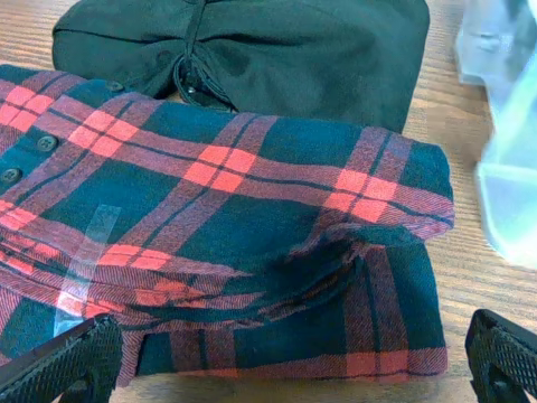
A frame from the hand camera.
**Find the depth of the red plaid shirt @ [206, 224]. Answer in mm.**
183

**Does the direction the gripper faces take it within 26 millimetres of the red plaid shirt @ [206, 224]? Answer yes or no.**
No.

